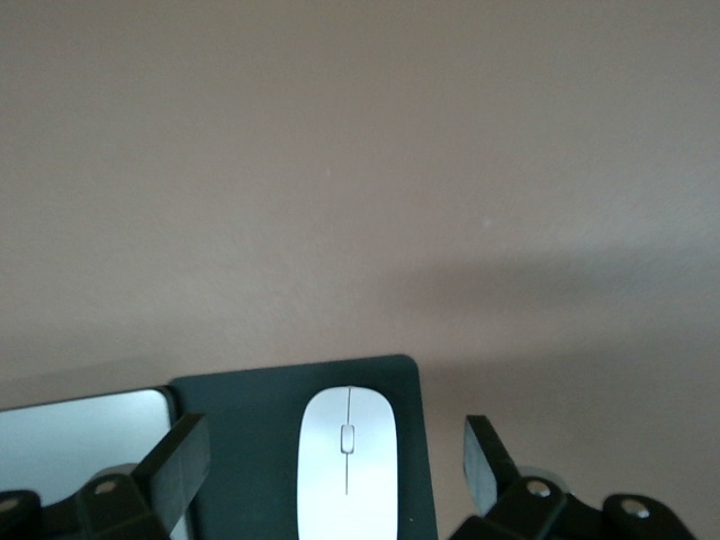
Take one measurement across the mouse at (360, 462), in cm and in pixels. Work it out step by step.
Real span ~ 5.9 cm
Endpoints: (298, 462), (396, 462)
Apparent span = 396 - 298 = 98 px
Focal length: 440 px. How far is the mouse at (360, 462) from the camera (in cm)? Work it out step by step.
Depth = focal length * real span / apparent span = 440 * 5.9 / 98 = 26.5 cm
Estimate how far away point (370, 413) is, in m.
0.258
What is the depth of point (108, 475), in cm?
10.9
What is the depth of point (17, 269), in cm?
28.6
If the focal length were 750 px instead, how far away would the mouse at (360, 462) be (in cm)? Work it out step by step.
Depth = focal length * real span / apparent span = 750 * 5.9 / 98 = 45.2 cm
